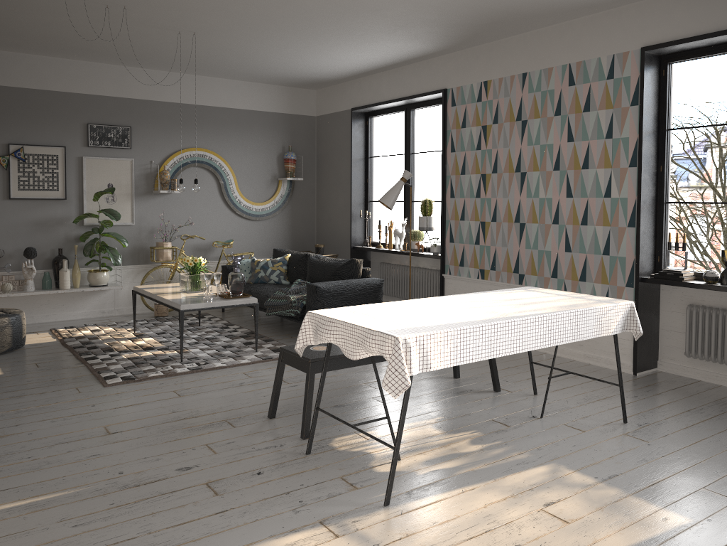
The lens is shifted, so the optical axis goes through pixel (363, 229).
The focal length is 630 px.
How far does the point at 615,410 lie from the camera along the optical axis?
421 centimetres

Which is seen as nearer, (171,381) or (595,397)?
(595,397)

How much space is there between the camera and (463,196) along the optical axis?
6683mm

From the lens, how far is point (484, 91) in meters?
6.41

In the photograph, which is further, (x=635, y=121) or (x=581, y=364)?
(x=581, y=364)

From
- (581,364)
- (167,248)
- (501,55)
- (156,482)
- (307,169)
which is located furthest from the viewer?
(307,169)

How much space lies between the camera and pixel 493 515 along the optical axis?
2.79m

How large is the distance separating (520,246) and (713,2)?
257 centimetres

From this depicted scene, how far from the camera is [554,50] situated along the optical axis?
5.70m

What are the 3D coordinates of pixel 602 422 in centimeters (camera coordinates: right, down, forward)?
(151, 122, 398)

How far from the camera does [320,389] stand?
347 cm

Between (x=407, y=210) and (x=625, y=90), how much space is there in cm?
321

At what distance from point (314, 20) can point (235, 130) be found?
10.2ft

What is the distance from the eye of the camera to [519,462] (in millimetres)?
3367

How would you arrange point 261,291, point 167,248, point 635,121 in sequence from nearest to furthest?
point 635,121
point 261,291
point 167,248

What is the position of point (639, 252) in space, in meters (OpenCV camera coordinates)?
(2.21, 0.18, 5.03)

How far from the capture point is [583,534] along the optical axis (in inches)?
104

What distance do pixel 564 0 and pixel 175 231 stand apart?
5.31 m

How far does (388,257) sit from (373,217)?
2.15ft

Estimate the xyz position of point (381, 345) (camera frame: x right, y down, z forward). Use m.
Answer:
(0.08, 0.53, 2.89)

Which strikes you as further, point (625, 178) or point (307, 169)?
point (307, 169)

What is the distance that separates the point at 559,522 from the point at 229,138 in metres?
6.70

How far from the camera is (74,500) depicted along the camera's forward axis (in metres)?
2.91
